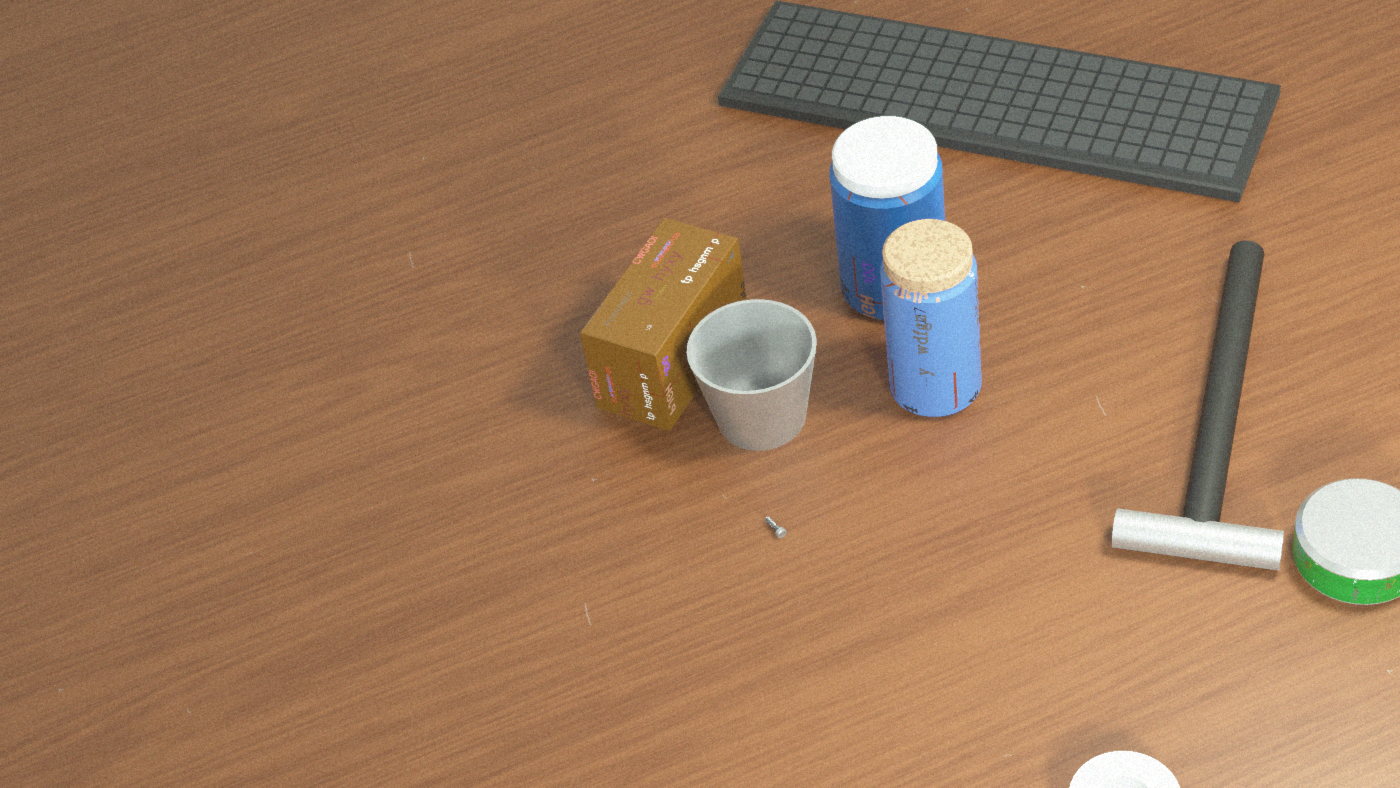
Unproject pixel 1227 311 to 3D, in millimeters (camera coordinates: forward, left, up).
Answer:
(1681, -380, 59)

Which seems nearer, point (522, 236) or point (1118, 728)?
point (1118, 728)

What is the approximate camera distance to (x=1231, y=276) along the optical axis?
67.15 inches

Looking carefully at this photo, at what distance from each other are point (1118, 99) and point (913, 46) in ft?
0.594

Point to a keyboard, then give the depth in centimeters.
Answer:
(1008,98), 187.6 centimeters

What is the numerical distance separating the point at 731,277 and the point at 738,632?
289mm

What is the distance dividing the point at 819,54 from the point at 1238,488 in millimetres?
559

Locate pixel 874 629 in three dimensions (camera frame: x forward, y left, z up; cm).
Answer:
(155.7, -11.6, -15.7)

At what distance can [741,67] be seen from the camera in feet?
6.383

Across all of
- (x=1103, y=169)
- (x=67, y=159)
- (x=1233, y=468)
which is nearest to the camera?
(x=1233, y=468)

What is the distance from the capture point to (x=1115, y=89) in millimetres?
1872

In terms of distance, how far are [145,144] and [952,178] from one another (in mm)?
690

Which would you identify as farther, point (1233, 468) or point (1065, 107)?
point (1065, 107)

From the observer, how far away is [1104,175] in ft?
5.975

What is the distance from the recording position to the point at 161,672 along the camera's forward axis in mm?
1603

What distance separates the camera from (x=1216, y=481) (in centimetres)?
157.8

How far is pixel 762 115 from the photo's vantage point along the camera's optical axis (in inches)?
75.69

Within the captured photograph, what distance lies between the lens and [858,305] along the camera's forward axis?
174.4 centimetres

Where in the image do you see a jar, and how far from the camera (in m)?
[931,317], 1.595 m
